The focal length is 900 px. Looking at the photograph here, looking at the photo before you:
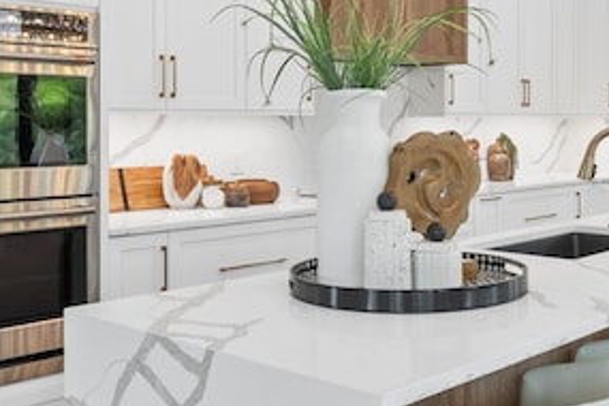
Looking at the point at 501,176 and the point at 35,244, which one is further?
the point at 501,176

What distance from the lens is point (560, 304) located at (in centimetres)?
200

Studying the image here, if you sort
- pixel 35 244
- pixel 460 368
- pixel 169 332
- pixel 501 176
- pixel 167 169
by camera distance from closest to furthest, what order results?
pixel 460 368
pixel 169 332
pixel 35 244
pixel 167 169
pixel 501 176

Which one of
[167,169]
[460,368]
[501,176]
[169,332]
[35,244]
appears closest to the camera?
[460,368]

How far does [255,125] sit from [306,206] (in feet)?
2.04

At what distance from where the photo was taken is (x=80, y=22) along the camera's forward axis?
348 centimetres

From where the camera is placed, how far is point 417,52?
203 inches

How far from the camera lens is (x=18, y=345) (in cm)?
344

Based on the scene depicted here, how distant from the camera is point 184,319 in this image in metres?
1.95

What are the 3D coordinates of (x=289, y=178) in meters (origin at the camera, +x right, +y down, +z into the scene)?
(-0.07, -0.14, 5.02)

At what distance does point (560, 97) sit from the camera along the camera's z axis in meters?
6.33

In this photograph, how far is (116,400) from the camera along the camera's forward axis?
193 centimetres

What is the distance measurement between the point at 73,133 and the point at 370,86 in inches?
66.9

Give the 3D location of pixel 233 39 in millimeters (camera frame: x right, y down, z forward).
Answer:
(-330, -779, 4341)

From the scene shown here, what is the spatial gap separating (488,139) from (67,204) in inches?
143

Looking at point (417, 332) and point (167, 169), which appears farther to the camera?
point (167, 169)

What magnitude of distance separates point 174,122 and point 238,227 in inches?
31.4

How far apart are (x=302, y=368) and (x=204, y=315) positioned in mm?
480

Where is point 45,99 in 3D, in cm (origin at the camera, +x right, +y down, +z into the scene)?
(-92, -38, 341)

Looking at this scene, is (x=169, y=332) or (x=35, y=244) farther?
(x=35, y=244)

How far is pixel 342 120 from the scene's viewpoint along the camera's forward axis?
82.3 inches

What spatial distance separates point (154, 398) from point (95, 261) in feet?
5.96

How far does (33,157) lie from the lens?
3.41 meters
